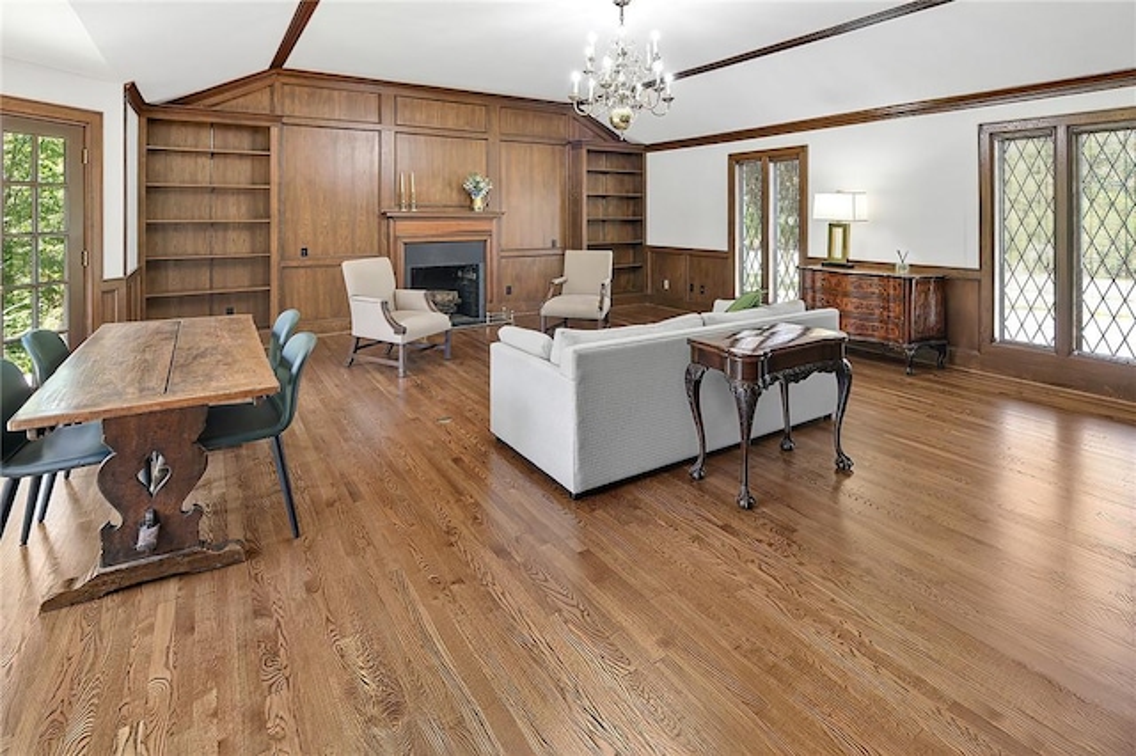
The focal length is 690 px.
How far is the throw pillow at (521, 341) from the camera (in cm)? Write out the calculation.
Opposite edges: (498, 330), (552, 349)
Physical size ≈ 29.1 cm
Apparent size = √((552 - 498)² + (349 - 330)²) = 57 px
Depth = focal length · physical size / apparent size = 690 · 29.1 / 57 = 352.3 cm
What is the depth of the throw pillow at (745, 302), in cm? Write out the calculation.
Opposite edges: (726, 308), (761, 302)
Physical size ≈ 21.9 cm
Apparent size = √((761 - 726)² + (308 - 302)²) = 36 px
Depth = focal length · physical size / apparent size = 690 · 21.9 / 36 = 419.7 cm
